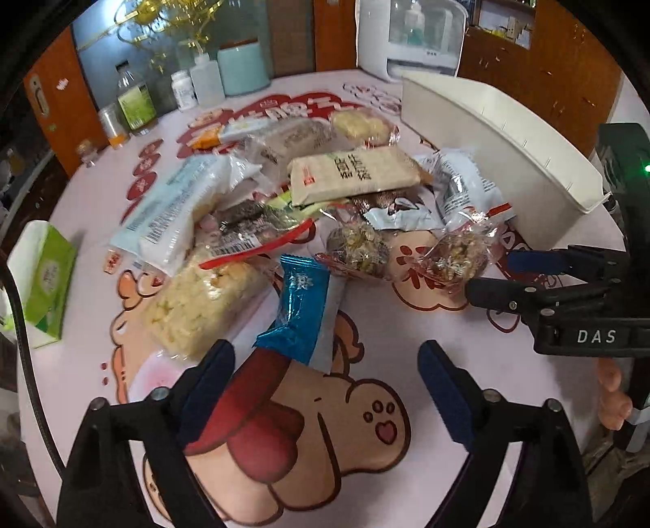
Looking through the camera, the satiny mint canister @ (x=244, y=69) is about 378 millimeters away.
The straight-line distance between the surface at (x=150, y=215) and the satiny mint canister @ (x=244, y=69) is 425 millimeters.
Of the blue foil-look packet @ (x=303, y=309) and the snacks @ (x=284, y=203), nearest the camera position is the blue foil-look packet.
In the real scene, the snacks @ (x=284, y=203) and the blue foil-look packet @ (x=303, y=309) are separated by 101 millimeters, point to point.
